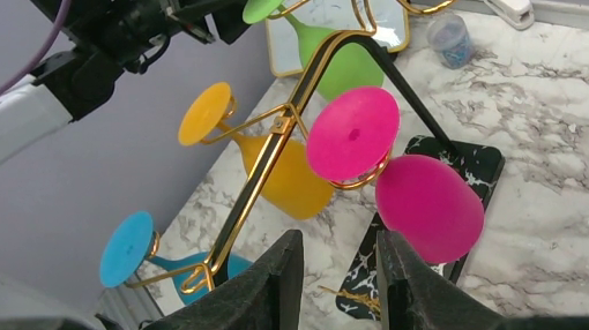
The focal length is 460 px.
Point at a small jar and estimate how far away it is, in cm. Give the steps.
Location: (447, 36)
Edges: (437, 19), (466, 63)
Span in pixels = sqrt((466 - 437)^2 + (63 - 19)^2) = 53 px
Real span ≈ 7.9 cm
Depth = focal length * real span / span in pixels = 460 * 7.9 / 53 = 68.6 cm
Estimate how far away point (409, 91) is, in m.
0.50
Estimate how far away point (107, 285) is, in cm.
40.7
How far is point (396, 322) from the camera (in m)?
0.09
